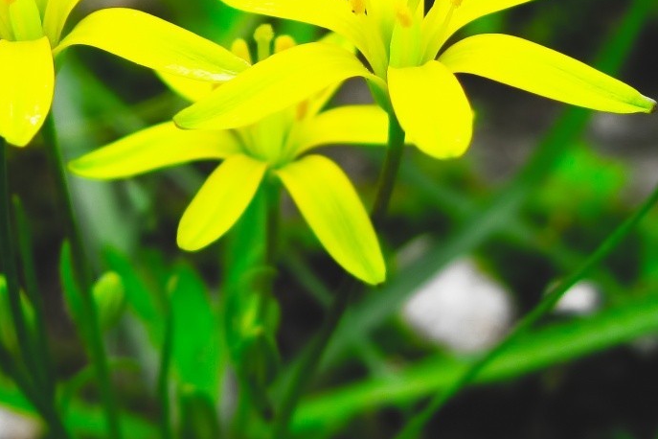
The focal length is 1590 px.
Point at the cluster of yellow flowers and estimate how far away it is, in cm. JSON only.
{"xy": [226, 76], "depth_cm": 8.3}
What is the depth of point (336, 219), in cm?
8.5
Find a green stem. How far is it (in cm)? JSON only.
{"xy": [90, 313], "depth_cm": 9.2}
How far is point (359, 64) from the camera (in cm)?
8.3
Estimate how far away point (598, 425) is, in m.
0.122
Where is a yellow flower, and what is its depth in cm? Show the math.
Location: (406, 41)
Edge pixels: (182, 111), (653, 103)
Size in the image = sqrt((653 - 182)^2 + (111 - 103)^2) = 471 px
Real size ≈ 2.5 cm
Depth = focal length * real size / size in the image = 1590 * 2.5 / 471 = 8.4 cm
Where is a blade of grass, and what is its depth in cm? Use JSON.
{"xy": [612, 323], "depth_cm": 10.9}
